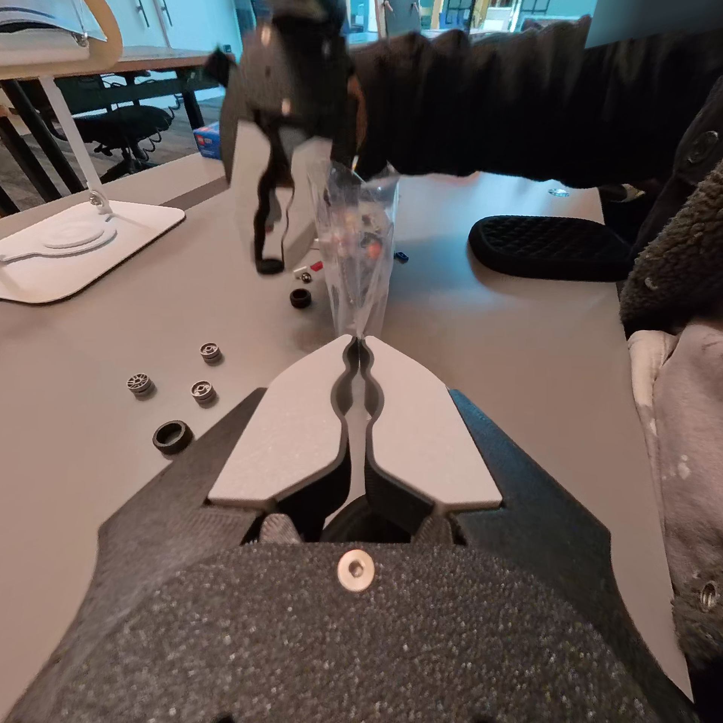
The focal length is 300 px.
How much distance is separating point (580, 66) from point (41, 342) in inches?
20.28

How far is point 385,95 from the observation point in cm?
25.7

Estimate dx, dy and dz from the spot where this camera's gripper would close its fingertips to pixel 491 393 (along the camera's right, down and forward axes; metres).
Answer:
(0.102, 0.034, 0.092)

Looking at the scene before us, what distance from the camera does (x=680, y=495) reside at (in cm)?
18.2

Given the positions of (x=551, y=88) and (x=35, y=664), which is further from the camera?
(x=551, y=88)

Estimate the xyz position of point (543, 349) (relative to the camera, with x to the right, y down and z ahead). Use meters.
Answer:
(0.161, -0.011, 0.269)

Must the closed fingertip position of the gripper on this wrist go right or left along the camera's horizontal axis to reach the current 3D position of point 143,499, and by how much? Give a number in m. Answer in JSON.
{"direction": "left", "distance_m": 0.044}

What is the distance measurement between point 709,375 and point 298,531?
0.262 metres

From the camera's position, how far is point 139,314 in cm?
28.7

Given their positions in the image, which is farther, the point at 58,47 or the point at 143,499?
the point at 58,47

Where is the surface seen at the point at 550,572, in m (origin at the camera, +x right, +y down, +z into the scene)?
(0.033, 0.037, 0.053)

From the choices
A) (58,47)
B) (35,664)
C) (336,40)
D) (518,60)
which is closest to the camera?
(35,664)

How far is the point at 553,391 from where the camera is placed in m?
0.238

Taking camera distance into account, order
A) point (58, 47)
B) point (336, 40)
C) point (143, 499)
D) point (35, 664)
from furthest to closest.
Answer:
point (58, 47), point (336, 40), point (35, 664), point (143, 499)

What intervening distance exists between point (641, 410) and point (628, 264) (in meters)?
0.198

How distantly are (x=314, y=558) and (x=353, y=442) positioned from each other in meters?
0.157

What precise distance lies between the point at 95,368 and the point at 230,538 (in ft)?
0.874

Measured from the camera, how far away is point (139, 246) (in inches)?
14.31

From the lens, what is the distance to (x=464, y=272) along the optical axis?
348mm

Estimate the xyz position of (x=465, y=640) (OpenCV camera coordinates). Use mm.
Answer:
(14, 39, 42)

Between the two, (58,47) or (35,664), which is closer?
(35,664)

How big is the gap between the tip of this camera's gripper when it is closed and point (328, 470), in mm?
82

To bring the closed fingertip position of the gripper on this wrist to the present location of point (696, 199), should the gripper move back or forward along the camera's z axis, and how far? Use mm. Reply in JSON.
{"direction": "forward", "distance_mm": 64}

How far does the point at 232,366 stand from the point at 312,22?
0.773 ft

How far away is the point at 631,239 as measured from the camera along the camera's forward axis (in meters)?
0.821

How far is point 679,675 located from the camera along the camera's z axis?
0.439 ft

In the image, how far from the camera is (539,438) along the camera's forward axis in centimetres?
21.1
